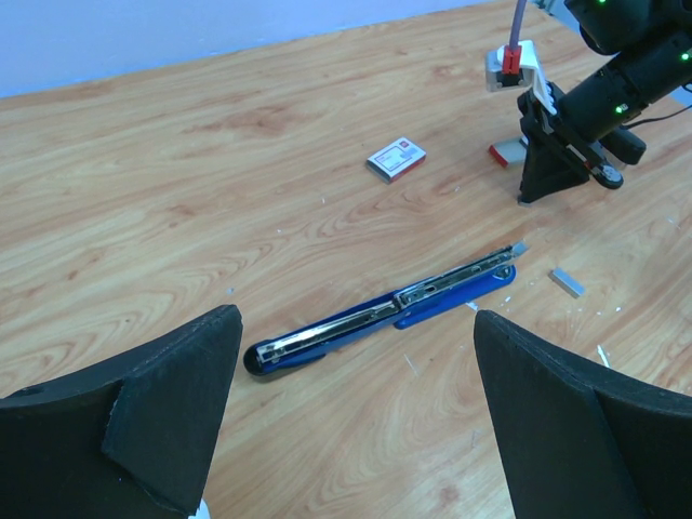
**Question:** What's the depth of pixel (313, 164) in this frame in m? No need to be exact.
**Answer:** 0.49m

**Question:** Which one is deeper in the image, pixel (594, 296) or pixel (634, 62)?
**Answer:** pixel (594, 296)

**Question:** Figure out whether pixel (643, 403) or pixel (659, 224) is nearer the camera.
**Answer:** pixel (643, 403)

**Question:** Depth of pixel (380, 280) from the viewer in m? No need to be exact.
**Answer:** 0.42m

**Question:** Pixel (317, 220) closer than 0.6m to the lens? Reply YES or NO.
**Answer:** YES

